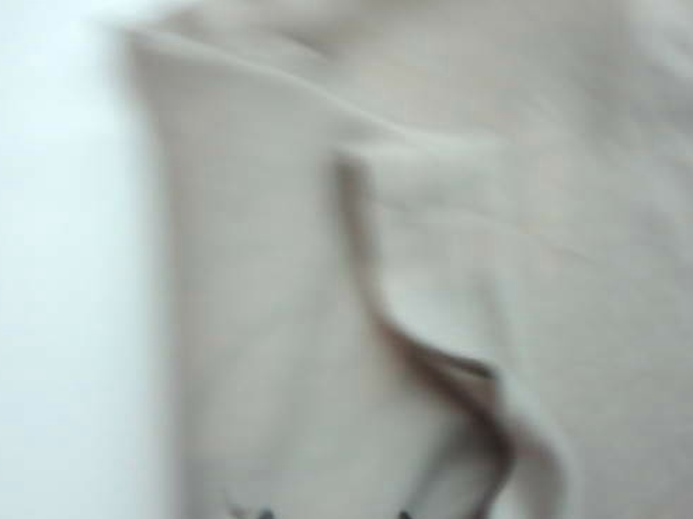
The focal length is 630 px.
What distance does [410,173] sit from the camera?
0.544 ft

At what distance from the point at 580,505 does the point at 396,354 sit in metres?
0.075

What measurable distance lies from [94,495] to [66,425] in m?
0.019

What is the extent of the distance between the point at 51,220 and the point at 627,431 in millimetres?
170

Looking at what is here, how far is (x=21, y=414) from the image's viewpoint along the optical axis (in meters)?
0.163

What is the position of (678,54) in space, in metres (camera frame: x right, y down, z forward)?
(0.106, -0.066, 0.199)

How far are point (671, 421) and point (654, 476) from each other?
0.017m

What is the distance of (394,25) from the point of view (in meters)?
0.180

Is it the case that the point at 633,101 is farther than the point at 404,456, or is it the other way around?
the point at 633,101

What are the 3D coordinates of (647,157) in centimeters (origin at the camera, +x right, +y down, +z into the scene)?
(9.4, -3.2, 19.4)

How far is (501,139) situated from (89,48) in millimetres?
113

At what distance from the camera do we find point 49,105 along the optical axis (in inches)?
6.79

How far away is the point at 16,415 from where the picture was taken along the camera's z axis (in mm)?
163

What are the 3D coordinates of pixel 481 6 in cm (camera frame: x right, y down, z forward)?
(3.9, -7.2, 18.2)

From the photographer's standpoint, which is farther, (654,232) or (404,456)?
(654,232)

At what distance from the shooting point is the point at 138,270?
171 mm

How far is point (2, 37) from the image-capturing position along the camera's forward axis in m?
0.172

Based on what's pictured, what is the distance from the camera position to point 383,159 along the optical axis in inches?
6.46

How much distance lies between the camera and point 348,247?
0.161 m
